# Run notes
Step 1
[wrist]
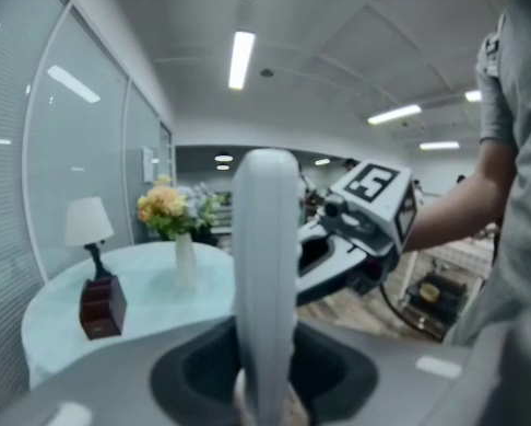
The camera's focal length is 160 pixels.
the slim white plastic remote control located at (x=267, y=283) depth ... 5.8cm
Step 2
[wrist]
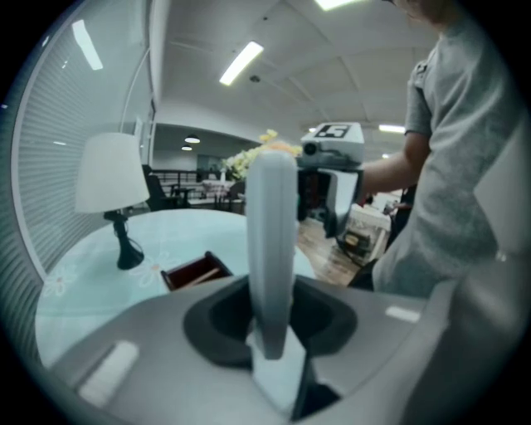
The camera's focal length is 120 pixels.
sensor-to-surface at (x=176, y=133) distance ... 306.6cm
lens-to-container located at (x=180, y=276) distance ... 18.4cm
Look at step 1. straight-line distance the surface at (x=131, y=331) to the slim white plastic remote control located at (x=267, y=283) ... 52.6cm
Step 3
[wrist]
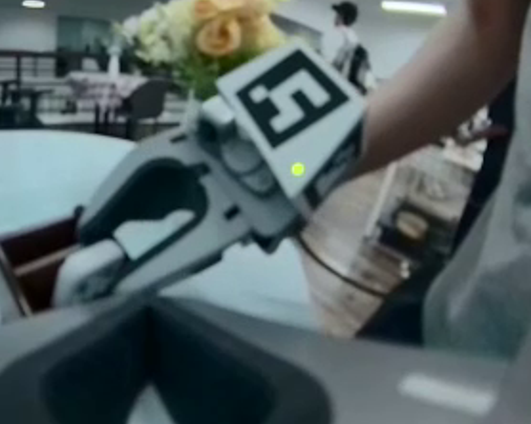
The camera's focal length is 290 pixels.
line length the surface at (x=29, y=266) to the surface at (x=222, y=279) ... 26.1cm
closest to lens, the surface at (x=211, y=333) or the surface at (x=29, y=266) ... the surface at (x=211, y=333)
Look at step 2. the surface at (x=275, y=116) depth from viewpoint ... 353.7cm
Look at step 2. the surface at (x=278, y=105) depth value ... 335.5cm
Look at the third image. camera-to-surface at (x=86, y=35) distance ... 328.9cm
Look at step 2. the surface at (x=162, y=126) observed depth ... 251.9cm
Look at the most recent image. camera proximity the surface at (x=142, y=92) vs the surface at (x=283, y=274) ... the surface at (x=283, y=274)
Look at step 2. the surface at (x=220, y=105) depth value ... 259.2cm
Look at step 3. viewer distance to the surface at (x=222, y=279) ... 40.1cm
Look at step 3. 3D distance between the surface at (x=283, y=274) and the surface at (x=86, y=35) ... 478.2cm
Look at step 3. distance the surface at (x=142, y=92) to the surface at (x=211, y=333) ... 274.7cm
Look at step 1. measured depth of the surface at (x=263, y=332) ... 5.8cm
